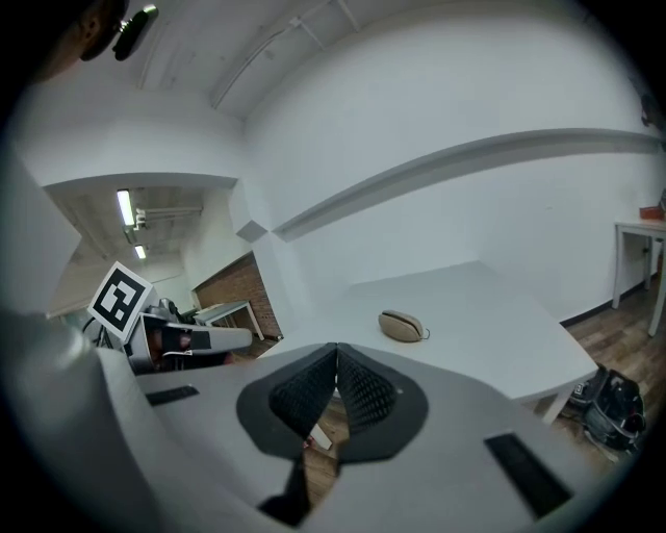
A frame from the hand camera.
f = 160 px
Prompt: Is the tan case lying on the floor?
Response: No, it is resting on the white table.

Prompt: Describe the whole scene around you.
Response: My gripper is in front of a white table holding a small tan case, with tall white walls behind it. To the right, a dark bag sits on the wood-look floor near another white table. To the left, an opening leads to an area with ceiling lights, a brick wall and a black-and-white square marker in front.

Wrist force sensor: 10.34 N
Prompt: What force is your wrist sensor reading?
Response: My wrist force sensor reads 10.34 N.

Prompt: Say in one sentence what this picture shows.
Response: A wide-angle view past my gripper's dark textured fingers shows a small tan case on a white table in a white-walled room.

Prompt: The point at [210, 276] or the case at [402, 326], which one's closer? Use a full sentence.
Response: In the depth comparison of the case at [402, 326] and the point at [210, 276], the closer one is the case at [402, 326].

